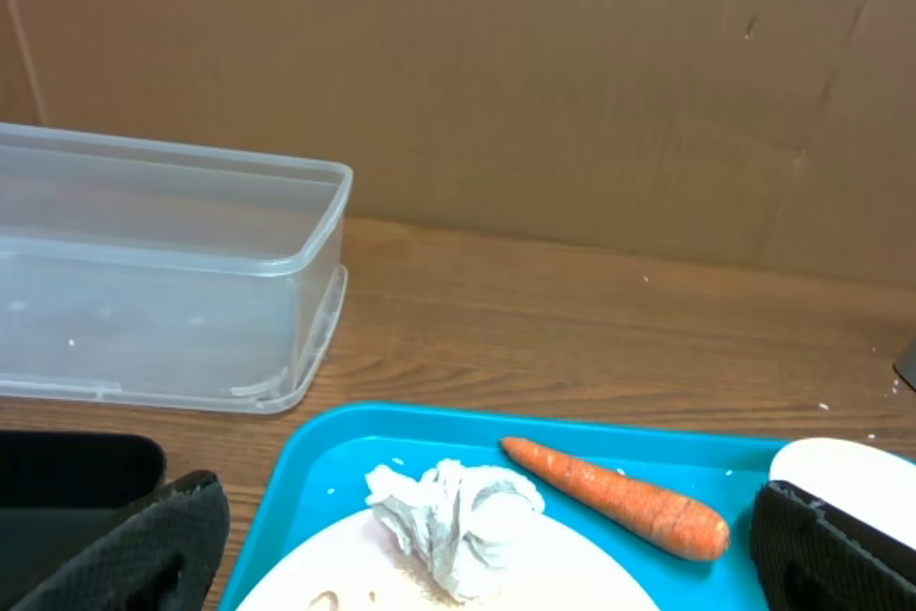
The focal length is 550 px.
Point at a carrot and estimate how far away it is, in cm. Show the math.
Pixel: (669, 518)
Endpoints: (507, 438), (726, 547)
Span in the image = sqrt((726 - 507)**2 + (547 - 438)**2) = 245 px
Physical span ~ 12.6 cm
Distance from the camera = focal length * physical span / span in the image = 550 * 12.6 / 245 = 28.3 cm
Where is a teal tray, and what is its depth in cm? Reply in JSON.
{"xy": [363, 435], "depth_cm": 32.2}
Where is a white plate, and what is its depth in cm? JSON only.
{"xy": [348, 562], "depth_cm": 24.7}
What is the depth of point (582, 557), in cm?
25.6
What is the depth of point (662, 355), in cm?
45.5
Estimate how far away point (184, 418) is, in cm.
32.1
